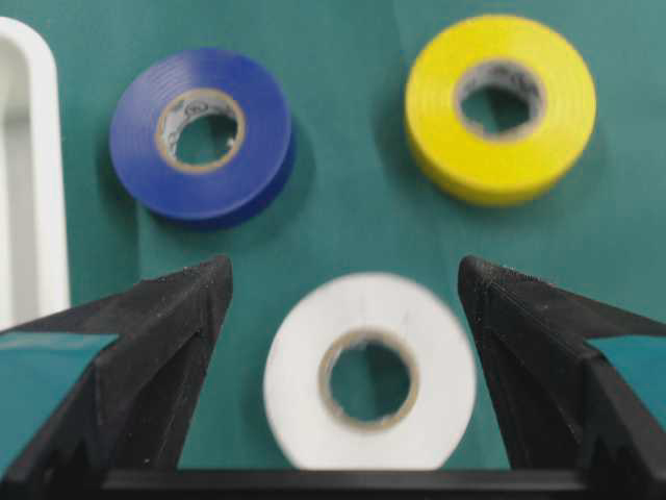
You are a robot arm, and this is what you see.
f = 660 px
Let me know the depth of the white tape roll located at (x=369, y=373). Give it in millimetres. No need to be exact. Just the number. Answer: 257
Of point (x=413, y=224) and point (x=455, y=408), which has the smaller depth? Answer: point (x=455, y=408)
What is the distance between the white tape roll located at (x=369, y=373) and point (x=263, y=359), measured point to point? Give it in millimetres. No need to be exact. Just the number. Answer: 42
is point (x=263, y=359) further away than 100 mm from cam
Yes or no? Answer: Yes
